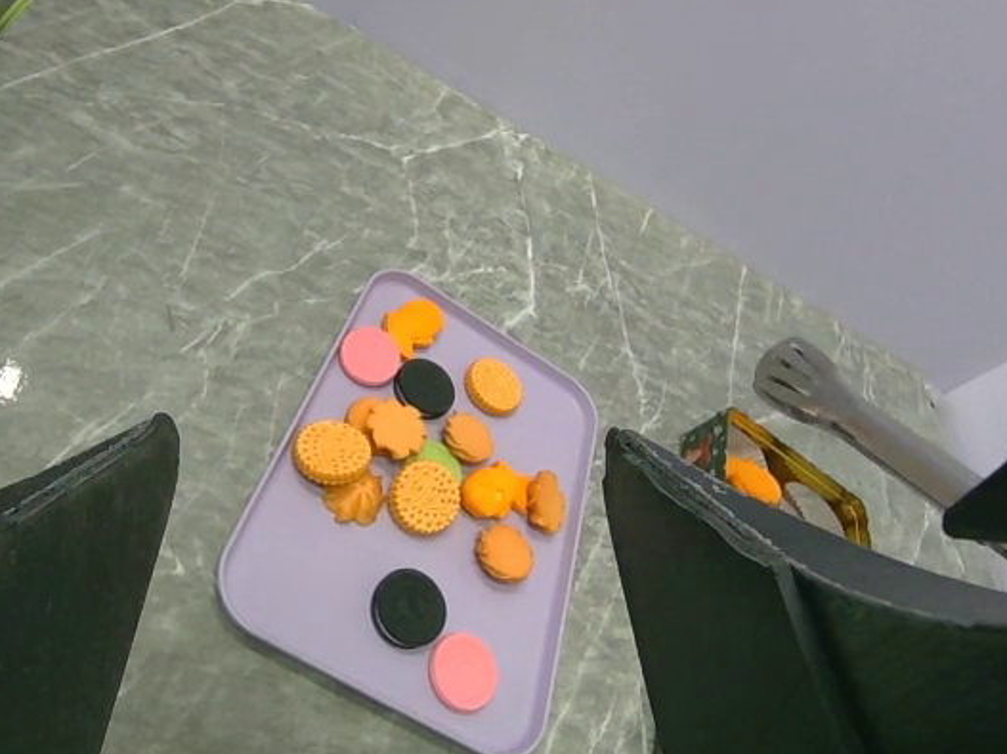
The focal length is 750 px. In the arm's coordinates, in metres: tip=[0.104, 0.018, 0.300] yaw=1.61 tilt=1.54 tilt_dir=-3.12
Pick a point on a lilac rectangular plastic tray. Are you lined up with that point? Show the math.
Lilac rectangular plastic tray: pixel (299, 571)
Where the gripper would land, going straight down: (106, 711)
Error right in the image ≈ 0.086 m
Error up in the image ≈ 0.085 m
Image right, in the arm's axes = (cos(yaw), sin(yaw)) = (cos(1.61), sin(1.61)) = (-0.039, 0.999)
Image up, in the arm's axes = (-sin(yaw), cos(yaw)) = (-0.999, -0.039)
Move = error right × image right + error up × image up = 0.086 × (-0.039, 0.999) + 0.085 × (-0.999, -0.039) = (-0.088, 0.083) m
Target = tip + move = (0.104, 0.018) + (-0.088, 0.083) = (0.016, 0.101) m
Distance to move = √((-0.088)² + 0.083²) = 0.121 m
Lined up (within 0.02 m)? 0.121 ≥ 0.02, so no
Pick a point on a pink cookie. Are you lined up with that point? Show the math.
Pink cookie: pixel (371, 361)
Where the gripper would land, going straight down: (106, 711)
Error right in the image ≈ 0.118 m
Error up in the image ≈ 0.242 m
Image right, in the arm's axes = (cos(yaw), sin(yaw)) = (cos(1.61), sin(1.61)) = (-0.039, 0.999)
Image up, in the arm's axes = (-sin(yaw), cos(yaw)) = (-0.999, -0.039)
Move = error right × image right + error up × image up = 0.118 × (-0.039, 0.999) + 0.242 × (-0.999, -0.039) = (-0.246, 0.108) m
Target = tip + move = (0.104, 0.018) + (-0.246, 0.108) = (-0.142, 0.126) m
Distance to move = √((-0.246)² + 0.108²) = 0.269 m
Lined up (within 0.02 m)? 0.269 ≥ 0.02, so no
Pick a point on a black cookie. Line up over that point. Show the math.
Black cookie: pixel (409, 604)
Where the gripper would land, going straight down: (106, 711)
Error right in the image ≈ 0.153 m
Error up in the image ≈ 0.075 m
Image right, in the arm's axes = (cos(yaw), sin(yaw)) = (cos(1.61), sin(1.61)) = (-0.039, 0.999)
Image up, in the arm's axes = (-sin(yaw), cos(yaw)) = (-0.999, -0.039)
Move = error right × image right + error up × image up = 0.153 × (-0.039, 0.999) + 0.075 × (-0.999, -0.039) = (-0.081, 0.150) m
Target = tip + move = (0.104, 0.018) + (-0.081, 0.150) = (0.023, 0.168) m
Distance to move = √((-0.081)² + 0.150²) = 0.170 m
Lined up before moving (within 0.02 m)? 0.170 ≥ 0.02, so no
